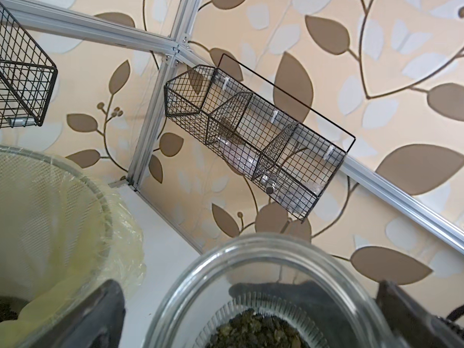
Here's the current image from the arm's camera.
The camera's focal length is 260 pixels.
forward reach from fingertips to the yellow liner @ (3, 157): 23 centimetres
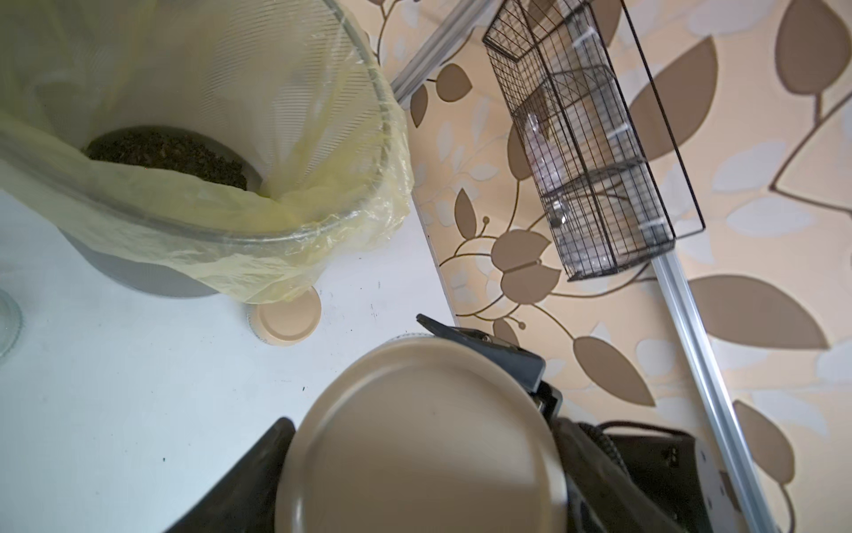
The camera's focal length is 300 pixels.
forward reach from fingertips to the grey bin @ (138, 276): 24 centimetres
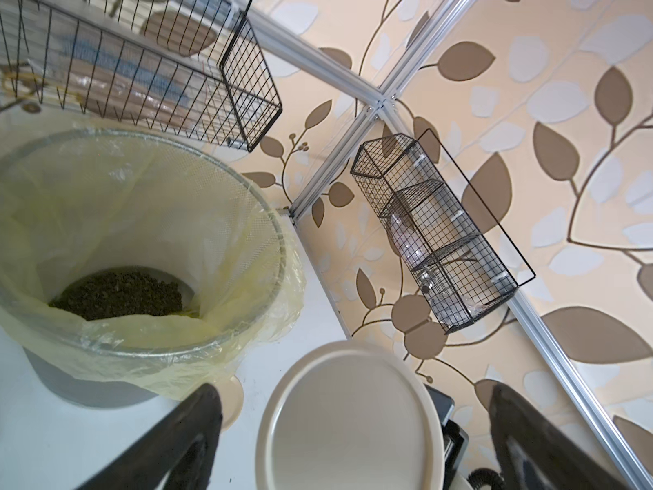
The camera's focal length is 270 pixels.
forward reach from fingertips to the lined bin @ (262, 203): 32 centimetres
